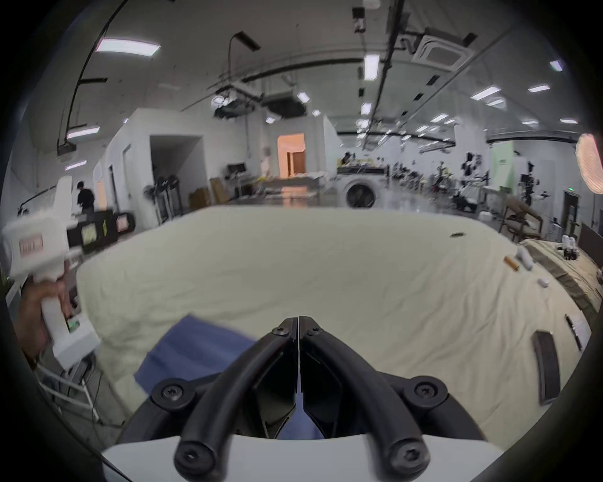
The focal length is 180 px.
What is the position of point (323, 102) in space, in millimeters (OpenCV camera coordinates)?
(1024, -6598, 6749)

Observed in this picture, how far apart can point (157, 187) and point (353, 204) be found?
397.9 centimetres

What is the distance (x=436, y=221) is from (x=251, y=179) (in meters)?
6.70

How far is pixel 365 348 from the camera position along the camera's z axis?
8.41 inches

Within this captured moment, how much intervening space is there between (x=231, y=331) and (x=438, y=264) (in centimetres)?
50.5

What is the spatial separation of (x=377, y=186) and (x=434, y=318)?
1.98 m

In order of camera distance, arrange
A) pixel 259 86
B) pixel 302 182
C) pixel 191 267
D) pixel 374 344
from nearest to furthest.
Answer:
pixel 374 344 < pixel 191 267 < pixel 302 182 < pixel 259 86

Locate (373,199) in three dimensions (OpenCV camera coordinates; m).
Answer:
(0.883, -0.512, 2.044)

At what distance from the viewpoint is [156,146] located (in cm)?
384.7

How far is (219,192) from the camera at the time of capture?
5.39 metres

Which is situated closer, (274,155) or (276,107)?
(276,107)

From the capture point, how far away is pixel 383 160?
6.68 meters

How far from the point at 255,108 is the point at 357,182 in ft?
20.62

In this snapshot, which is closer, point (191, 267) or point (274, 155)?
point (191, 267)

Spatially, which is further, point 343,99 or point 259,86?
point 343,99

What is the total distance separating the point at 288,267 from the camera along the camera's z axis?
0.44m

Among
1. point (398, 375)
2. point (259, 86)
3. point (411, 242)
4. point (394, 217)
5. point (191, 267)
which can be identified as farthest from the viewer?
point (259, 86)

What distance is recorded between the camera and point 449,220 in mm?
741

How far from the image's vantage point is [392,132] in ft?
21.33

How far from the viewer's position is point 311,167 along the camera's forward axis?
6730 mm

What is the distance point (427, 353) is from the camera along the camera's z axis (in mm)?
179

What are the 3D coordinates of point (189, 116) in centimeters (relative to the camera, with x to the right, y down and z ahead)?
(-336.2, -373.6, 379.0)

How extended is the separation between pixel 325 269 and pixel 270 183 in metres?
2.00
